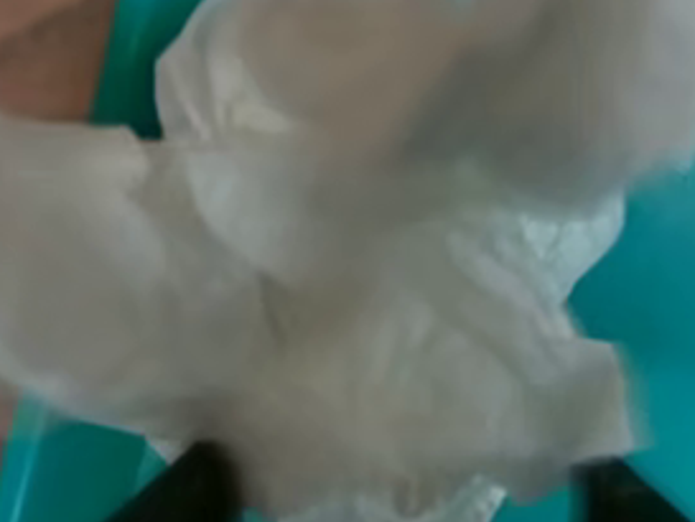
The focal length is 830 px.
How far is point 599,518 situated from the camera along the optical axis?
0.277ft

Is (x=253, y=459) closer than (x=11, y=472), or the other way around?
(x=253, y=459)

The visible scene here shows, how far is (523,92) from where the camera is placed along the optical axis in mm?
86

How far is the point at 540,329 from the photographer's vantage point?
8.7cm

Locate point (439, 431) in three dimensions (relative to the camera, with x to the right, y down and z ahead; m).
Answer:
(0.010, 0.017, 0.086)

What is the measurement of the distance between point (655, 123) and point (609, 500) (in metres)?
0.039

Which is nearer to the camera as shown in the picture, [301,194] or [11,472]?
[301,194]

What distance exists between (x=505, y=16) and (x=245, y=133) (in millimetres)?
31

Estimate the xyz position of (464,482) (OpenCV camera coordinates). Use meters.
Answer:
(0.012, 0.023, 0.087)

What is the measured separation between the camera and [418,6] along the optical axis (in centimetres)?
9.0

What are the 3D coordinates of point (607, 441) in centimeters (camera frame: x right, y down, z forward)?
(2.7, 1.9, 8.5)

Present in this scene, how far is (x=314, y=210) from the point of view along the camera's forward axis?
0.090 m

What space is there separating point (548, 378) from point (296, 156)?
0.117 feet

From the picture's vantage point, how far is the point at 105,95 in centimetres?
11.5

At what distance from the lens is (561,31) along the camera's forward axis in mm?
84

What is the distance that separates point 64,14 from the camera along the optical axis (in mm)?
133

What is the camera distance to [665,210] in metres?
0.119

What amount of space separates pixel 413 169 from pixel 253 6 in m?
0.028

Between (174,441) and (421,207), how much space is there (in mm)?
37

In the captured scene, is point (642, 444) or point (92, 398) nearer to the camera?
point (92, 398)

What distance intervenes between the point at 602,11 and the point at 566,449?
45 millimetres
